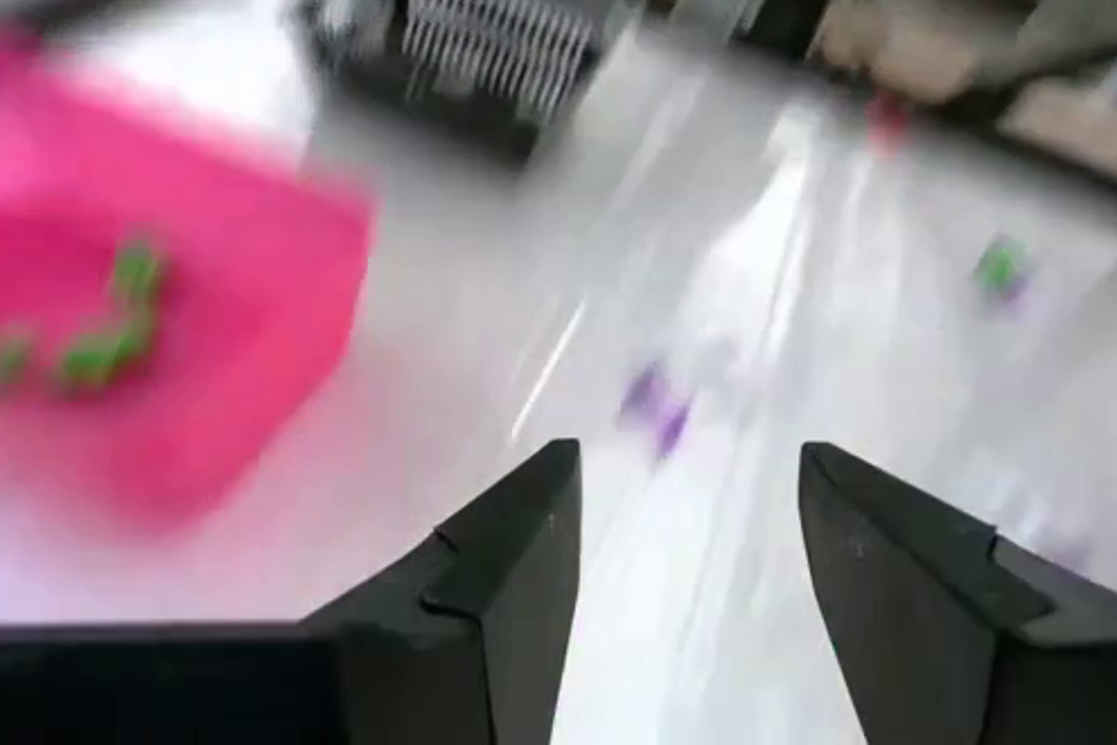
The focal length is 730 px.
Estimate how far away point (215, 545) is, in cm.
24.1
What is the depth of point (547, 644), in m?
0.080
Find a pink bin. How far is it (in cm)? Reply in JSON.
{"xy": [41, 172], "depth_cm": 30.3}
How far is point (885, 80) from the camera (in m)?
0.579
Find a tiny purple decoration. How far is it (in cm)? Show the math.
Pixel: (653, 405)
Opposite edges: (632, 383), (680, 434)
Span in the image = √((680 − 632)² + (434 − 383)²) = 70 px
True span ≈ 3.2 cm
Distance from the camera = focal length × true span / span in the image = 730 × 3.2 / 70 = 33.4 cm
